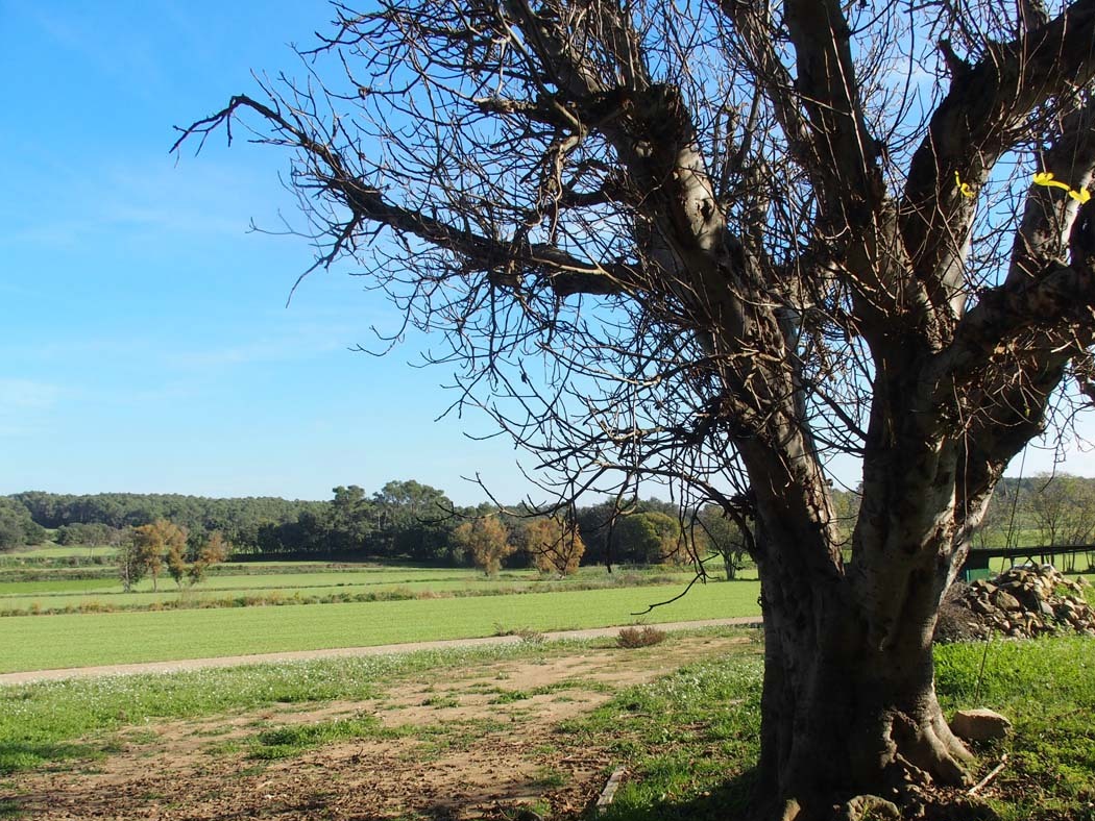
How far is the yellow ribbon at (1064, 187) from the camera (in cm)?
379.9
